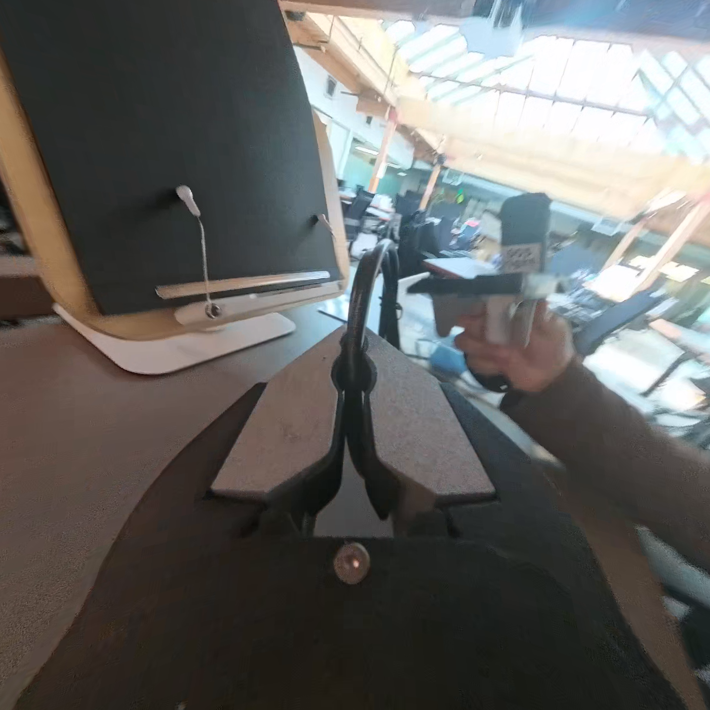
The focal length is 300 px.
deeper object, the point at (407, 388) vs the point at (249, 288)	The point at (249, 288)
Distance (the point at (407, 388), the point at (249, 288))	21.9 cm
camera range to the point at (686, 472)	28.5 cm
